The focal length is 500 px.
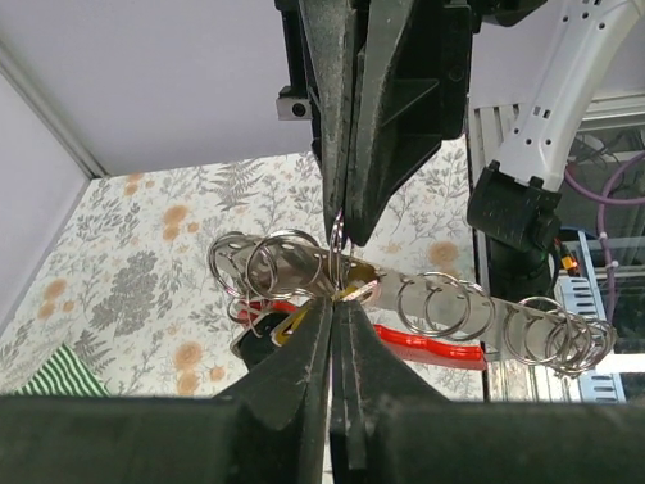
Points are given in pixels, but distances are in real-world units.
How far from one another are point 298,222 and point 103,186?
1.436 ft

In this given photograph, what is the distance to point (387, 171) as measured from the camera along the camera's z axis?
0.170m

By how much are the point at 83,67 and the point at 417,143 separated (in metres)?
0.829

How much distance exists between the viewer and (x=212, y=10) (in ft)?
2.435

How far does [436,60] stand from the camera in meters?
0.180

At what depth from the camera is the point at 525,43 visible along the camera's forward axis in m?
0.720

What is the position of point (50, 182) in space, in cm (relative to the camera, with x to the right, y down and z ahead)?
(-49.9, -10.8, 93.1)

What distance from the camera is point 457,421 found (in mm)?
32

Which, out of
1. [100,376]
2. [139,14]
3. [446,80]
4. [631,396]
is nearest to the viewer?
[446,80]

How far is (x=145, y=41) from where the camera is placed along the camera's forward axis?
795 mm

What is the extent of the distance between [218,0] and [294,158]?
26.4cm

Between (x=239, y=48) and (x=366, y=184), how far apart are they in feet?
2.352

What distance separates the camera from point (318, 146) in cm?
19.5

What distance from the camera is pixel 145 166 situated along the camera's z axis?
100.8 centimetres

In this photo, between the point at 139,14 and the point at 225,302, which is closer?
the point at 225,302

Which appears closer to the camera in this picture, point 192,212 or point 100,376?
point 100,376

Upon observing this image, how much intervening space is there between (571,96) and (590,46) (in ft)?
0.147

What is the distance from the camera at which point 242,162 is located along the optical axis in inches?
34.90

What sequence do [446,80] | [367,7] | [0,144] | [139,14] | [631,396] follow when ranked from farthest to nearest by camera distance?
[0,144], [139,14], [631,396], [446,80], [367,7]

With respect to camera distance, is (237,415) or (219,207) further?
(219,207)

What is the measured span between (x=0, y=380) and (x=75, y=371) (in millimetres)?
141

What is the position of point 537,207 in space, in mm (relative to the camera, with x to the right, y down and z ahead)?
(210, -34, 478)

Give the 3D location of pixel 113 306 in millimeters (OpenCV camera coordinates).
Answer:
(-310, 95, 749)
